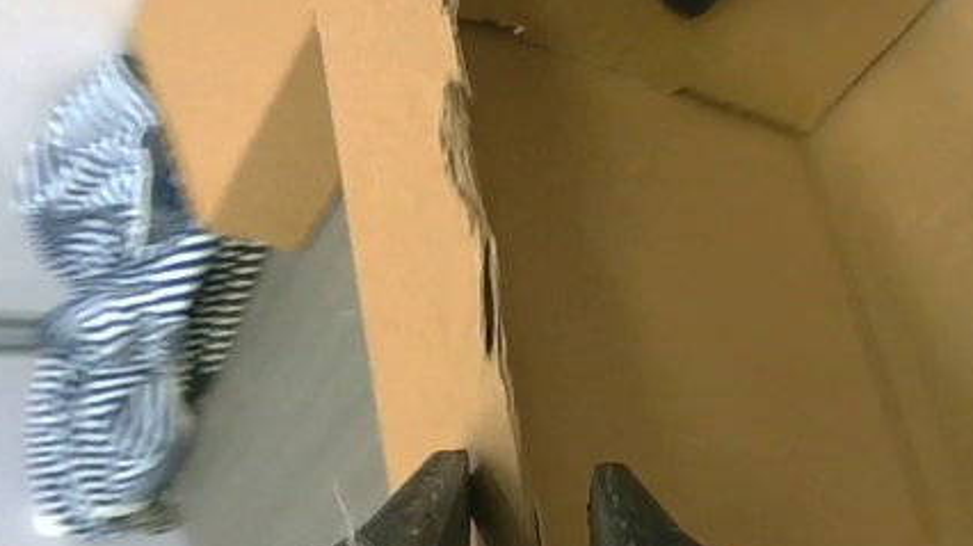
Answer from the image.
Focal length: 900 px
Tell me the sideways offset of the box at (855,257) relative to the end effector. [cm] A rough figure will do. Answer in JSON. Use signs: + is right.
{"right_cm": 11}
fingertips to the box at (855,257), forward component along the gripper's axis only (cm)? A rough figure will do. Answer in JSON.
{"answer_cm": 14}
